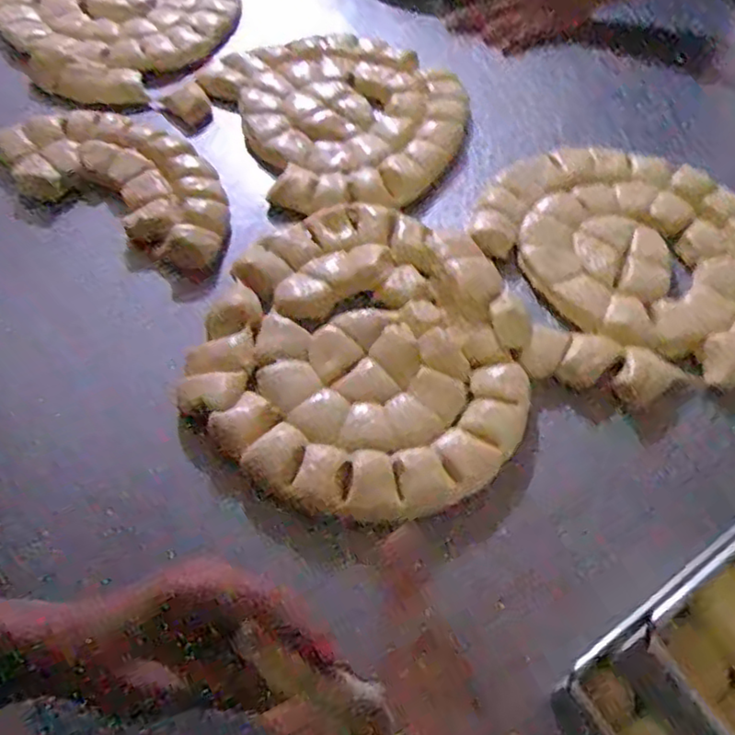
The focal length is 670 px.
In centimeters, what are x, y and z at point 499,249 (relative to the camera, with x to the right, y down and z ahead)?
(12.7, -11.2, 63.2)

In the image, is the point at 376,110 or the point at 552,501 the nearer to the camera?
the point at 552,501

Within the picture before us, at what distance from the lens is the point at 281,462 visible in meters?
0.49

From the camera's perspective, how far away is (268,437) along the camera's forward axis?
505mm

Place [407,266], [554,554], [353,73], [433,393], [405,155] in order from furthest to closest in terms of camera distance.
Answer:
[353,73], [405,155], [407,266], [433,393], [554,554]

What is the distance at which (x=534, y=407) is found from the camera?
1.734 ft

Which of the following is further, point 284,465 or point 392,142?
point 392,142

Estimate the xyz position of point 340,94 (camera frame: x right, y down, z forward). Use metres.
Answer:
(-0.030, -0.313, 0.764)

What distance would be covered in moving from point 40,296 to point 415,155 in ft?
1.27

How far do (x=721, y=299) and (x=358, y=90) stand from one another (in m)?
0.47

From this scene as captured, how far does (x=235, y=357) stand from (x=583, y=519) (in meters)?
0.30

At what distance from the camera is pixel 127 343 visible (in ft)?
1.95

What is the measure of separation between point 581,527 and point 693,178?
0.41 meters

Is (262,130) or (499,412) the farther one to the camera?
(262,130)

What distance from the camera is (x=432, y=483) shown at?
494mm

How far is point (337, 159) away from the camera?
68.4 centimetres

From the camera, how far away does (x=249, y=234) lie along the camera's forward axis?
2.120ft

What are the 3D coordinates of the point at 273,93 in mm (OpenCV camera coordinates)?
(-108, -317, 775)

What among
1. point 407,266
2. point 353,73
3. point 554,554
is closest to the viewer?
point 554,554

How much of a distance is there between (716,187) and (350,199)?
1.231 ft

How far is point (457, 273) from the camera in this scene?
1.932 ft

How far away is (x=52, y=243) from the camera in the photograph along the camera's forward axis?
2.125ft

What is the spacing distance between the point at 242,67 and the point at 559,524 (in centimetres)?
62.4
